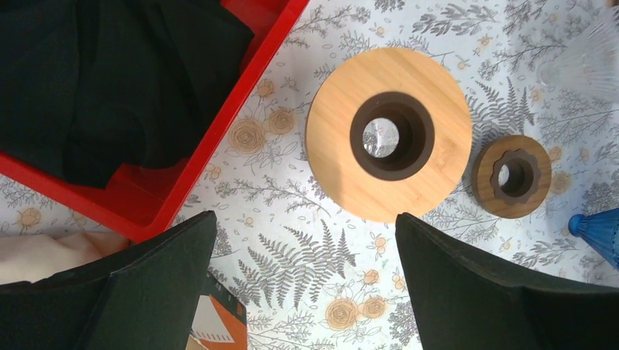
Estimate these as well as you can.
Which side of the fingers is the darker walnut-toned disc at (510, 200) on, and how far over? 9.3 inches to the right
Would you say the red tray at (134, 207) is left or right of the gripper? Left
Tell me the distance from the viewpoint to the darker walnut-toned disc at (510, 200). Approximately 14.4 inches
